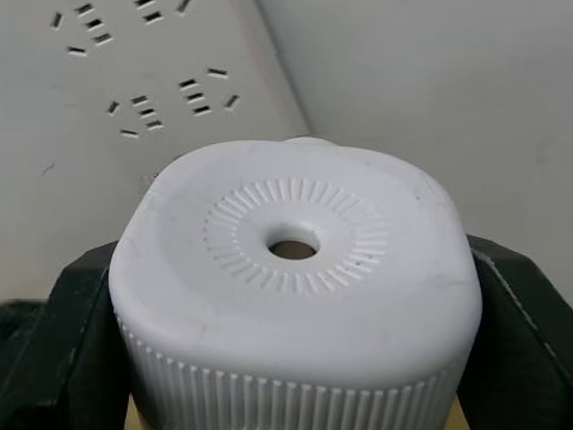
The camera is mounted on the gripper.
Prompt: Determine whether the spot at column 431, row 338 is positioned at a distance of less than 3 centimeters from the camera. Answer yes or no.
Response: No

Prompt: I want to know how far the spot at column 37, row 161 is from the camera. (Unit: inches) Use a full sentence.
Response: Measured from the camera, the spot at column 37, row 161 is 13.2 inches away.

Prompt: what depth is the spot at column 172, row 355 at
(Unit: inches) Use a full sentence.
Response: Relative to the camera, the spot at column 172, row 355 sits at a depth of 2.4 inches.

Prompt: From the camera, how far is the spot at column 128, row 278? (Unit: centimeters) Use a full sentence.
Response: The spot at column 128, row 278 lies at roughly 6.7 centimeters from the camera.

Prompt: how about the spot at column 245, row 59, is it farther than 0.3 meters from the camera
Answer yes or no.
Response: No

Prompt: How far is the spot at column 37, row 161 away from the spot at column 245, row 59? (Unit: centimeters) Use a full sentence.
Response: The Euclidean distance from the spot at column 37, row 161 to the spot at column 245, row 59 measures 20.9 centimeters.

